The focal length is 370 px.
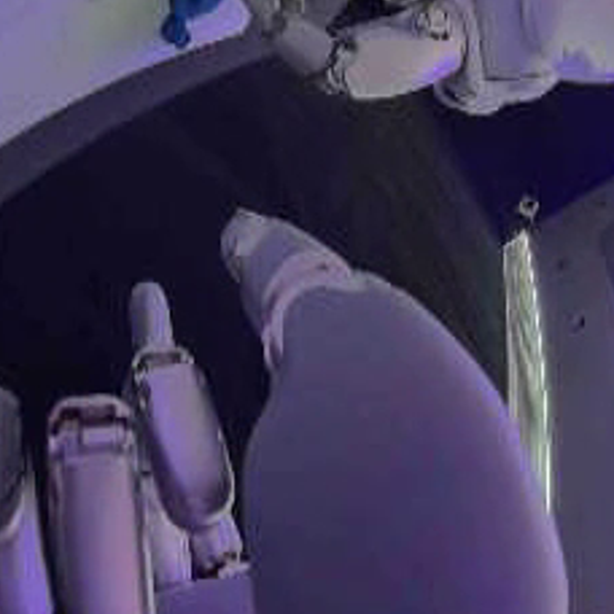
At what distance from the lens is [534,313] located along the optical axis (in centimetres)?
246.3

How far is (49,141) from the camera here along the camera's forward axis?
253mm

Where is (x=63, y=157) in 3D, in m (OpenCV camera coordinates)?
(-0.211, -0.114, 0.269)

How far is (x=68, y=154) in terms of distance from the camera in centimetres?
27.3

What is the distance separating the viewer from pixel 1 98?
152 mm

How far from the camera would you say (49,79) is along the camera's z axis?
0.596 feet

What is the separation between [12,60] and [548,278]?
3.123m

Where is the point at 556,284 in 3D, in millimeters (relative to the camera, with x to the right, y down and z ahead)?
(1878, -182, 2429)

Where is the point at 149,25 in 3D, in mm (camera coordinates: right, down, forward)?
(-114, -179, 236)

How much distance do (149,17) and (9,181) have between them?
0.151 metres

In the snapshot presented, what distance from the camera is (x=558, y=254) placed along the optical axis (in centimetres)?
253.9

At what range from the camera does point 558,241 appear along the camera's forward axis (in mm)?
2600

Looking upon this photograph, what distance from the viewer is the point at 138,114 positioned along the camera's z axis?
0.346m

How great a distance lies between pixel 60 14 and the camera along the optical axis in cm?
15.2
